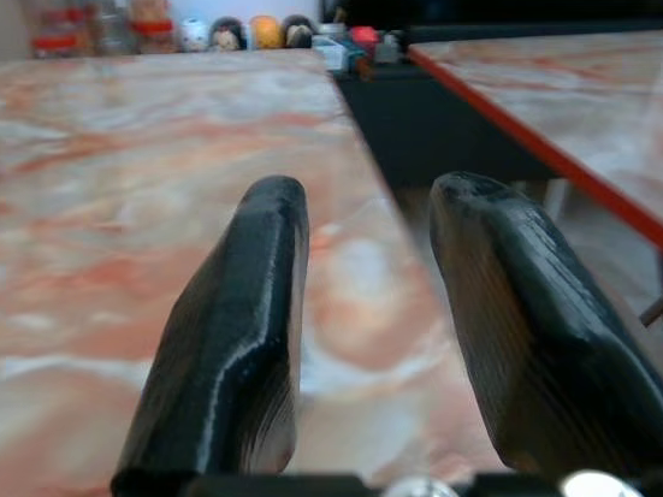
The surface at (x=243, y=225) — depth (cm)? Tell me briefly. Approximately 7.2 centimeters.
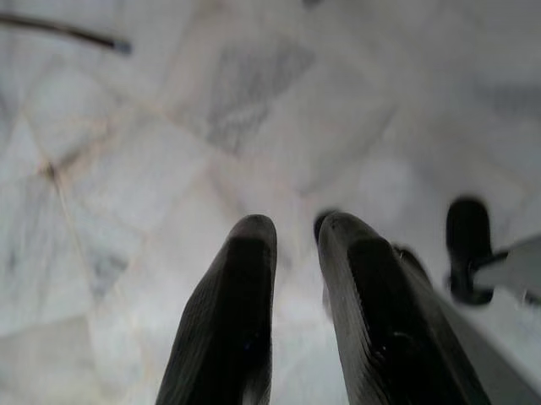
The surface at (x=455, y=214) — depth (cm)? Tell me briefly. Approximately 62.6 centimeters.
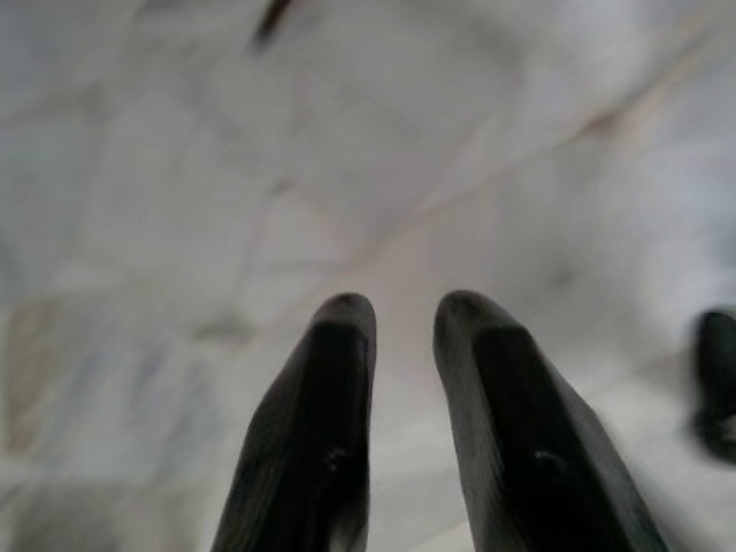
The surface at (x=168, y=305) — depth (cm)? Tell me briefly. Approximately 80.8 centimeters.
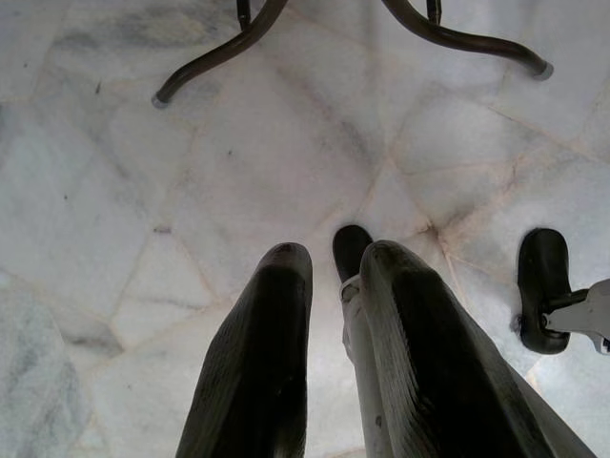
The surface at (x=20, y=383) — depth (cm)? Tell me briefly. Approximately 74.3 centimeters.
